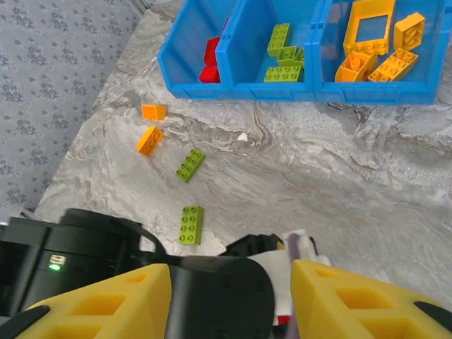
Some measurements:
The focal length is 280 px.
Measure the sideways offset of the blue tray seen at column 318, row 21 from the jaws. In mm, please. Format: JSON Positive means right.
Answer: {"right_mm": 129}
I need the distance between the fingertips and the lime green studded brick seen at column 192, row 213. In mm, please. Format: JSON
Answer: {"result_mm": 380}
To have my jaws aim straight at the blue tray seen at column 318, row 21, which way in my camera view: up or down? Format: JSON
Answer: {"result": "up"}
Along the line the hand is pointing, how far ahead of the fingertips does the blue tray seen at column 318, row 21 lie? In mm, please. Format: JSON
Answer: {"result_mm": 367}
